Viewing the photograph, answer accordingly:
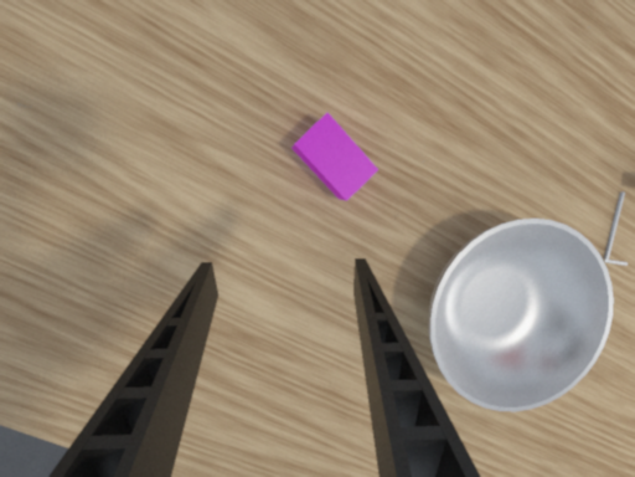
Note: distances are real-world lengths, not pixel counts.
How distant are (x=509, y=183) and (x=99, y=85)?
277 millimetres

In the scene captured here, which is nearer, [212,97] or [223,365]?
[212,97]

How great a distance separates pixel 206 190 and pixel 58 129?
0.09m

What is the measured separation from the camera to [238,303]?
0.853 feet

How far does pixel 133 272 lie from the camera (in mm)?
247

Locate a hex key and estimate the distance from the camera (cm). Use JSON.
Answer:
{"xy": [613, 232], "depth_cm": 29.2}

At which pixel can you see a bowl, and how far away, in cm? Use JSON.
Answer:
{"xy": [520, 314], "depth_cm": 28.9}

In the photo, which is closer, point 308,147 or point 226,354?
point 308,147

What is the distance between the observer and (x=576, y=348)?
0.896 ft

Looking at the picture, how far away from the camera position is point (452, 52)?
0.26 m

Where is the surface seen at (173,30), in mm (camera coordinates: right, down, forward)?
(-87, -125, 231)

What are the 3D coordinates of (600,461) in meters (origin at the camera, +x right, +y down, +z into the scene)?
(0.238, 0.187, 0.324)

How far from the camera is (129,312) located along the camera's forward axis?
250 millimetres

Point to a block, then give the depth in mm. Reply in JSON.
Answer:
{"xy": [334, 158], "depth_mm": 232}

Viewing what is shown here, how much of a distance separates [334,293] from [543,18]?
23.8 centimetres

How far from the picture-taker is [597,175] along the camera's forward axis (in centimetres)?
28.7

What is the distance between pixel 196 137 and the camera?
24.2 centimetres

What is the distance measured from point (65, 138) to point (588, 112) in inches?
13.86

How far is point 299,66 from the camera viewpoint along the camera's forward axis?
0.804 feet
